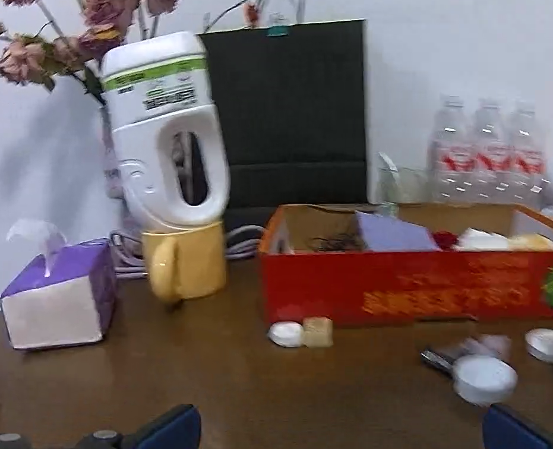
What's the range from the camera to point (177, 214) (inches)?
18 inches.
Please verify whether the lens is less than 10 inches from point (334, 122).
No.
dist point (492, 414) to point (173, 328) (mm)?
338 millimeters.
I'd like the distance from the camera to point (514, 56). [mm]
627 millimeters.
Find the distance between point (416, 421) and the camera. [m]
0.24 meters.
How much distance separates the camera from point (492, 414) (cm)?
11 centimeters.
